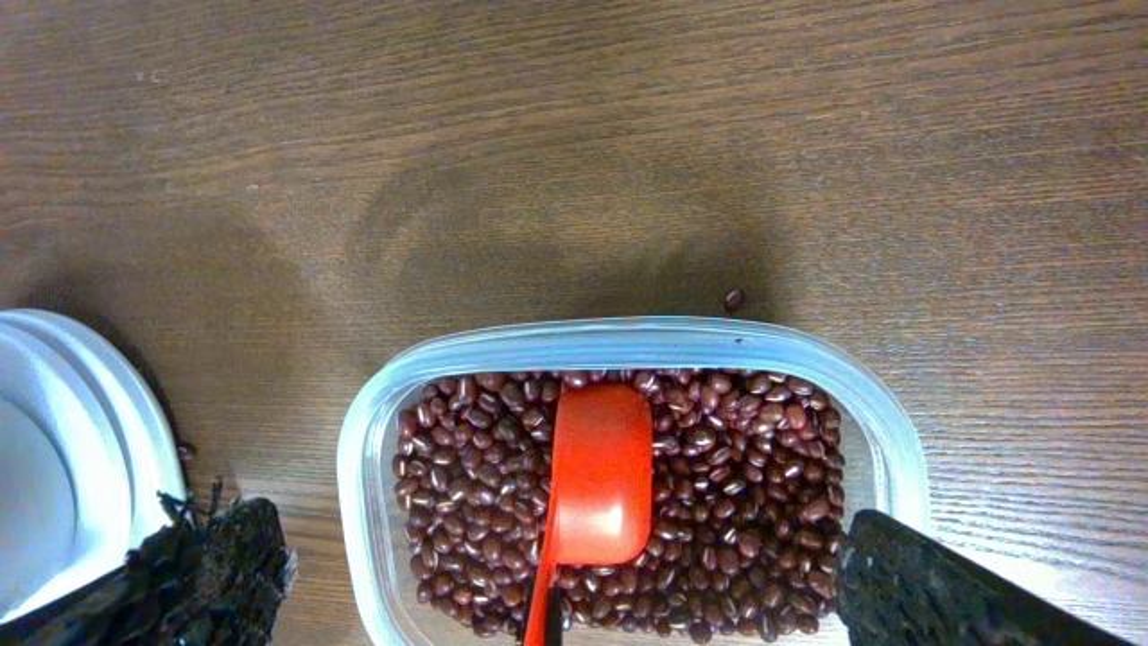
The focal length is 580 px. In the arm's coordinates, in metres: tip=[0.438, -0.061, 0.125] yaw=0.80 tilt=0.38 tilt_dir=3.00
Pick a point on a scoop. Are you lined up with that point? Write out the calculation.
Scoop: at (601, 471)
Where the gripper would land: (629, 413)
Error right in the image ≈ -0.006 m
Error up in the image ≈ -0.013 m
Image right, in the arm's axes = (cos(yaw), sin(yaw)) = (cos(0.80), sin(0.80)) = (0.697, 0.717)
Image up, in the arm's axes = (-sin(yaw), cos(yaw)) = (-0.717, 0.697)
Move = error right × image right + error up × image up = -0.006 × (0.697, 0.717) + (-0.013) × (-0.717, 0.697) = (0.005, -0.013) m
Goal = tip + move = (0.438, -0.061) + (0.005, -0.013) = (0.443, -0.074) m
Length of the move = √(0.005² + (-0.013)²) = 0.014 m
Lined up (within 0.02 m)? 0.014 < 0.02, so yes
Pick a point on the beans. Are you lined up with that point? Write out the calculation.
Beans: at (754, 503)
Where the gripper would land: (629, 413)
Error right in the image ≈ 0.036 m
Error up in the image ≈ -0.032 m
Image right, in the arm's axes = (cos(yaw), sin(yaw)) = (cos(0.80), sin(0.80)) = (0.697, 0.717)
Image up, in the arm's axes = (-sin(yaw), cos(yaw)) = (-0.717, 0.697)
Move = error right × image right + error up × image up = 0.036 × (0.697, 0.717) + (-0.032) × (-0.717, 0.697) = (0.048, 0.004) m
Goal = tip + move = (0.438, -0.061) + (0.048, 0.004) = (0.486, -0.057) m
Length of the move = √(0.048² + 0.004²) = 0.048 m
Lined up (within 0.02 m)? 0.048 ≥ 0.02, so no
